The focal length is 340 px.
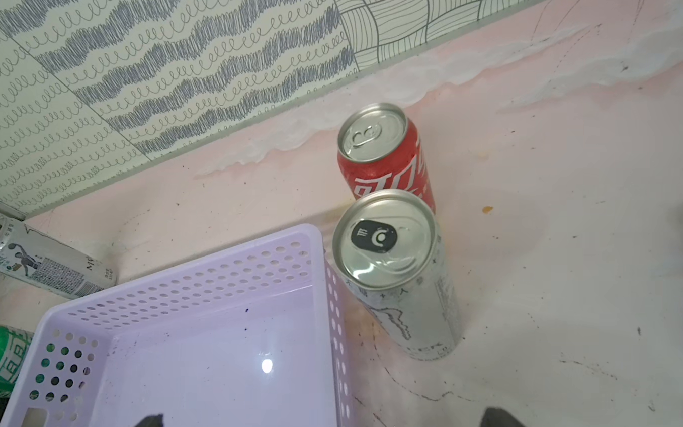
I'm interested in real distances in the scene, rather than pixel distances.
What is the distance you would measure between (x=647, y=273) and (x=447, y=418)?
0.17m

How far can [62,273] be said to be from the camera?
1.301 feet

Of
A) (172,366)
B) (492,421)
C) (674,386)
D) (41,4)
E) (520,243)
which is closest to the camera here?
(492,421)

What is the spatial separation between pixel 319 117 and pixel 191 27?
0.20m

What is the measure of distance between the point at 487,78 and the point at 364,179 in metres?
0.24

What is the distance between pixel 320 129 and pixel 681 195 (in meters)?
0.36

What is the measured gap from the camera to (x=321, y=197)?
0.40 m

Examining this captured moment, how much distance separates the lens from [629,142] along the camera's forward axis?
0.31 meters

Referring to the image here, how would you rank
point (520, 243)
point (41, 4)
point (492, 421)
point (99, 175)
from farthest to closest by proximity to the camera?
point (99, 175) → point (41, 4) → point (520, 243) → point (492, 421)

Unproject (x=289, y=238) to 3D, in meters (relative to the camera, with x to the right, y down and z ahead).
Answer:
(-0.044, 0.020, 0.281)

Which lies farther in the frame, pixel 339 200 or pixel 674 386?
pixel 339 200

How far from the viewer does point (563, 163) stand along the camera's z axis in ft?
1.05

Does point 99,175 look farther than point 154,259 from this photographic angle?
Yes

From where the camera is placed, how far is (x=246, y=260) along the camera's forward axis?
30.0 centimetres

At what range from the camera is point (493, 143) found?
1.167 ft

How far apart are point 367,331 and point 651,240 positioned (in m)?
0.22

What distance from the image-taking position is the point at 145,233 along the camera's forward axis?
49.4cm

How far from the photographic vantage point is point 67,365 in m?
0.35

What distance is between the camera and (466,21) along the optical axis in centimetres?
48.5

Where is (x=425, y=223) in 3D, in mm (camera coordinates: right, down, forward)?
(41, 5, 171)

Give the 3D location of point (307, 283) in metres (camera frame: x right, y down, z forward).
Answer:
(-0.035, 0.066, 0.337)

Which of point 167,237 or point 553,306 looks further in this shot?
point 167,237

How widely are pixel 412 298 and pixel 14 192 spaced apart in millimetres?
870
